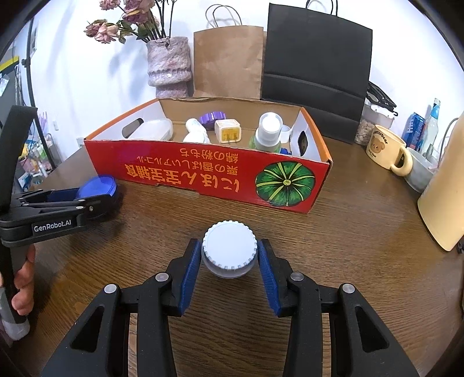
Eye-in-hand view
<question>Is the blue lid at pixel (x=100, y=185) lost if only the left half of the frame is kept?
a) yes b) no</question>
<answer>b</answer>
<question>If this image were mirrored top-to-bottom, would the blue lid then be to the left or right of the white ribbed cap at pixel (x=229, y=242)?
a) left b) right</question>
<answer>a</answer>
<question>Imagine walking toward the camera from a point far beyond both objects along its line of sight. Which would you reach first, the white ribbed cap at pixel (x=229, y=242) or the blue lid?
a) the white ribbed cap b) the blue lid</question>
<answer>b</answer>
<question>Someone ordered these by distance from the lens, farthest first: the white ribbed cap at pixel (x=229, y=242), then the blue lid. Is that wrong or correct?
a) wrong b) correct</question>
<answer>a</answer>
